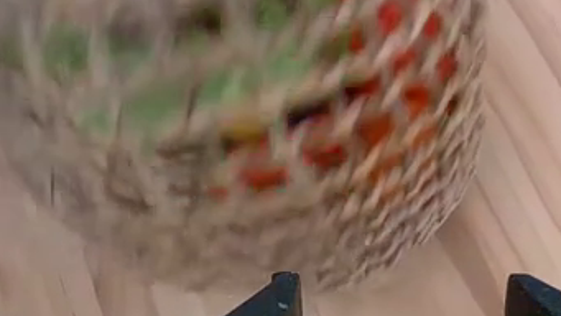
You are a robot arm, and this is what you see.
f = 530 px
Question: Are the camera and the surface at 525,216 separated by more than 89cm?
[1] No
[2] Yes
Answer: 1

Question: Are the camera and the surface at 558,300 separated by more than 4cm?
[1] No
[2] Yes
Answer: 2

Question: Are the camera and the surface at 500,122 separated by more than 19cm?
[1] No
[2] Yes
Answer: 2

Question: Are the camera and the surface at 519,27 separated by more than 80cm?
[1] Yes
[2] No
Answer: 2

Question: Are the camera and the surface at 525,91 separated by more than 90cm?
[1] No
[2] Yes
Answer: 1

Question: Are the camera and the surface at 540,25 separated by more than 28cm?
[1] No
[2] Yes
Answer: 2

